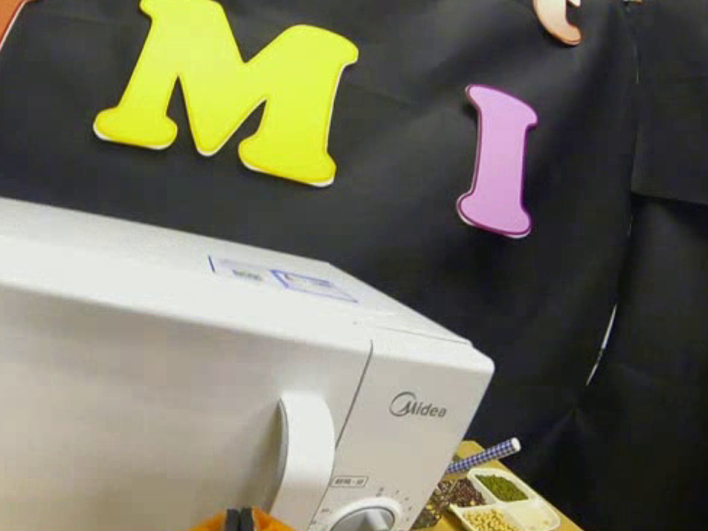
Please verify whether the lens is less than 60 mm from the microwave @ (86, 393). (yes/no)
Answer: no
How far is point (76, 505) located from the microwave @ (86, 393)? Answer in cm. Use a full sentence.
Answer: Going straight from point (76, 505) to the microwave @ (86, 393) covers 6.3 cm.
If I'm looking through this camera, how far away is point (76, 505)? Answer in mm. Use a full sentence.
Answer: From the lens, point (76, 505) is about 137 mm away.
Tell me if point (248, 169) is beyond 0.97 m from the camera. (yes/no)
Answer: no
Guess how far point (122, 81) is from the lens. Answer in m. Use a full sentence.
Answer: In camera coordinates, point (122, 81) has a depth of 0.508 m.
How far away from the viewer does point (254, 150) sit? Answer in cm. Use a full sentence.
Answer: Along the camera's viewing axis, point (254, 150) is 59.0 cm out.
